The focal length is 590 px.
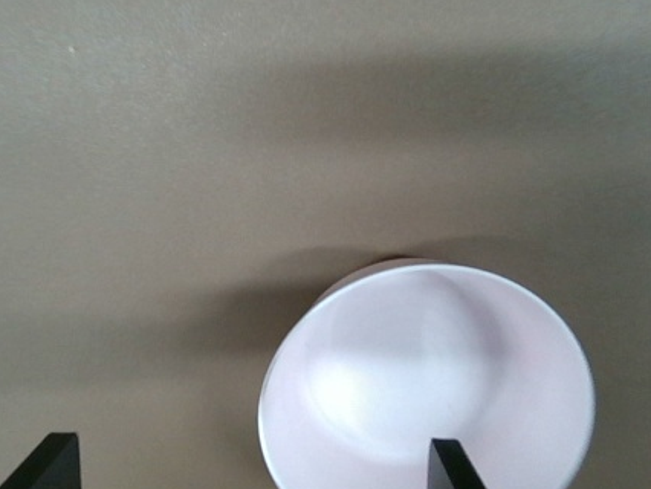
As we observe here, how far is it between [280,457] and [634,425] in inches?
6.27

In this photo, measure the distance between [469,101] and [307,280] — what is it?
94mm

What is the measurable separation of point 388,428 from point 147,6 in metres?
0.193

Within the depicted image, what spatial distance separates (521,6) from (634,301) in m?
0.127

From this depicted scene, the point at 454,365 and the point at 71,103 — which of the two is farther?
the point at 454,365

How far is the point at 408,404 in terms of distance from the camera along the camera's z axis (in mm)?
251

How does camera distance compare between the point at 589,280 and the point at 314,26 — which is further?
the point at 589,280

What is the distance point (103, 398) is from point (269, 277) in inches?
3.63

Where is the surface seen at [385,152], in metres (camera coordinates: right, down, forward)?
(0.023, -0.036, 0.231)

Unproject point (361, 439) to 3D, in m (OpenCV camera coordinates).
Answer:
(0.015, 0.082, 0.251)

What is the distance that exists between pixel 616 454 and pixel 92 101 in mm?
268

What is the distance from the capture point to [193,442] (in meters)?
0.260

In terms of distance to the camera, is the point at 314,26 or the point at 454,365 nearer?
the point at 314,26

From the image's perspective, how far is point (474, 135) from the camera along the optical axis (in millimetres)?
231

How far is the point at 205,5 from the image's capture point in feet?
0.705

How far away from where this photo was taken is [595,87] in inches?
8.97

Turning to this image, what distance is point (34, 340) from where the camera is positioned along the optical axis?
0.245 meters

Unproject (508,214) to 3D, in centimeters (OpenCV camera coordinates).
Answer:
(7.2, -1.2, 23.9)

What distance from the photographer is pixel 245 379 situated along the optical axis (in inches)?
10.00

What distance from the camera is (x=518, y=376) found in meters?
0.238

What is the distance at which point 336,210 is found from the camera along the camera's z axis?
0.774 feet
